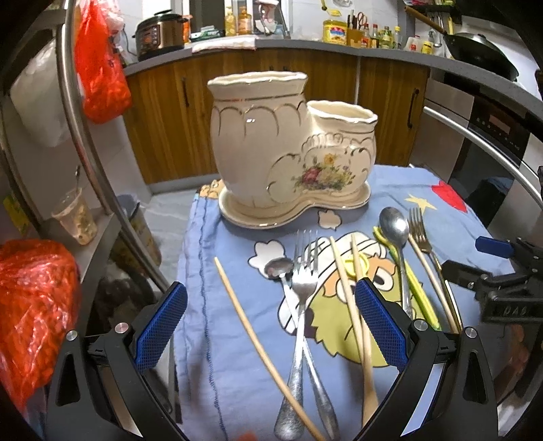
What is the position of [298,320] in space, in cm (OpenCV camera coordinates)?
(2.1, 7.6, 15.2)

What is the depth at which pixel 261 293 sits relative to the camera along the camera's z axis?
172 millimetres

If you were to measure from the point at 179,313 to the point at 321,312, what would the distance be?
112mm

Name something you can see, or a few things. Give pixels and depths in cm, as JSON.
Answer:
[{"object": "lone pale wooden chopstick", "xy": [262, 353], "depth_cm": 13.0}, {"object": "small silver spoon", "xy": [280, 268], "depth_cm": 18.7}, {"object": "silver fork", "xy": [300, 305], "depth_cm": 16.2}]

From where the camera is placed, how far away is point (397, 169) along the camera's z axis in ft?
1.051

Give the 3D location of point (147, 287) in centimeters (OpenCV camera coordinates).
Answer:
(-37.1, 18.9, 52.3)

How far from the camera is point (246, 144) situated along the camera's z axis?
147 mm

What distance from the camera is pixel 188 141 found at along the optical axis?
943 millimetres

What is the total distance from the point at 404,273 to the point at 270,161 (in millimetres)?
163

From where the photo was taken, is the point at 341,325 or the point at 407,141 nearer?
the point at 341,325

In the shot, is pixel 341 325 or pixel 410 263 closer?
pixel 341 325

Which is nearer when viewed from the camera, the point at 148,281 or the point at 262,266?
the point at 262,266

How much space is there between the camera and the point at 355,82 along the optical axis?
2.663ft

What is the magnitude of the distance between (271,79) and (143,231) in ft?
2.396

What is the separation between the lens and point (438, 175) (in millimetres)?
482

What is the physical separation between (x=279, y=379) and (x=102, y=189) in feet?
1.323

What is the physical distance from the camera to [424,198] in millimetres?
262

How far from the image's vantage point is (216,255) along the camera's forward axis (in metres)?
0.200
